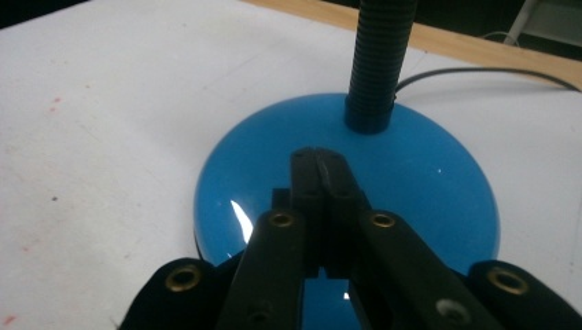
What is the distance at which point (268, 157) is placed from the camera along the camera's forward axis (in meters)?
0.14

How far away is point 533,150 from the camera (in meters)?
0.18

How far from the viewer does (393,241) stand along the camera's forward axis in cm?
6.4

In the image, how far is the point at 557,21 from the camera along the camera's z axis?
1064 millimetres

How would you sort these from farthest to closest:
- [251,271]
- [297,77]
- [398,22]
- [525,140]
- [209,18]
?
[209,18]
[297,77]
[525,140]
[398,22]
[251,271]

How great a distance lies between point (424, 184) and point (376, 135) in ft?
0.12

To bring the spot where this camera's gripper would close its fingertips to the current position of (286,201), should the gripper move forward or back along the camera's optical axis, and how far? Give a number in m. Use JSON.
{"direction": "back", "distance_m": 0.025}

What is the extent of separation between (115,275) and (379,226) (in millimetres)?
124

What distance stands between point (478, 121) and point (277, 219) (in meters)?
0.18

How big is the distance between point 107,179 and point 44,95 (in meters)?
0.12

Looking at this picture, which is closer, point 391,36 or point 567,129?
point 391,36

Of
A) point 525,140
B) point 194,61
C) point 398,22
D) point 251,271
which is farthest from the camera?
point 194,61

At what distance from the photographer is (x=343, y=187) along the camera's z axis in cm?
8.2

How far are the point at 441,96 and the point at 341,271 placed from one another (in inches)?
7.32

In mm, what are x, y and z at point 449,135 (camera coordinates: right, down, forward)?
(82, -15, 153)

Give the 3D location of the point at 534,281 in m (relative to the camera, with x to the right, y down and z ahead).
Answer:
(0.046, 0.022, 0.056)

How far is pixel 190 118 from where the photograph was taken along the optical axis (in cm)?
20.9

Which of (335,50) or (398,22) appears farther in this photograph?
(335,50)

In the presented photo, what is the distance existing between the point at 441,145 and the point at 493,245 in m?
0.05

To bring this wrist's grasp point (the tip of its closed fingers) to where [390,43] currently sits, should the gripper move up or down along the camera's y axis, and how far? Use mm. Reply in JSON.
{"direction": "up", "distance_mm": 57}

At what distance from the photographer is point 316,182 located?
8.8 centimetres

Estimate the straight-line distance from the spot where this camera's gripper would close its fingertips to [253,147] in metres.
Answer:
0.05

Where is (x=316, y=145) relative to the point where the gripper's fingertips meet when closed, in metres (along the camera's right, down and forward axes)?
(0.004, -0.016, 0.038)

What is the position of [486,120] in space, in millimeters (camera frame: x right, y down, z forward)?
(131, -30, 198)

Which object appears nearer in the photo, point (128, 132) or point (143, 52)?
point (128, 132)

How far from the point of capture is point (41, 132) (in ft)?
0.67

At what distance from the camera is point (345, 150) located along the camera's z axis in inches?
5.80
